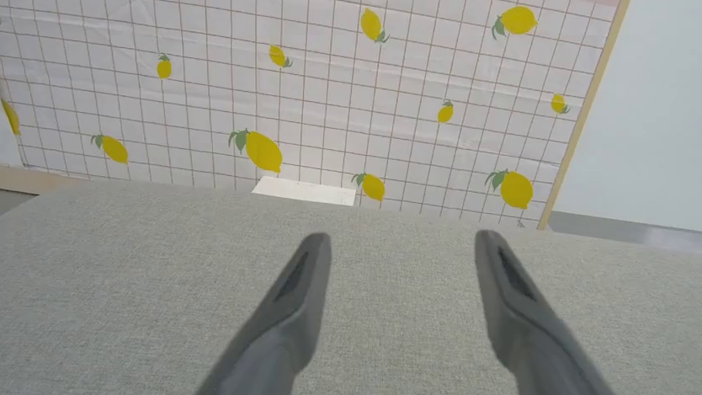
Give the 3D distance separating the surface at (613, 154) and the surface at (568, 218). Roughly 223 mm in a straight line.
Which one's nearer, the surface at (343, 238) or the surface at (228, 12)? Looks like the surface at (343, 238).
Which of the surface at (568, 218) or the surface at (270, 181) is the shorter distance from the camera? Closer: the surface at (270, 181)
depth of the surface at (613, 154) Estimated at 1077 mm.
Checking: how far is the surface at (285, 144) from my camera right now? 976 mm or so.
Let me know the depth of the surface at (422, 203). The surface at (422, 203) sits about 996 mm away.
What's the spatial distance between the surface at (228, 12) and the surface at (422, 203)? Looks like 580 mm.
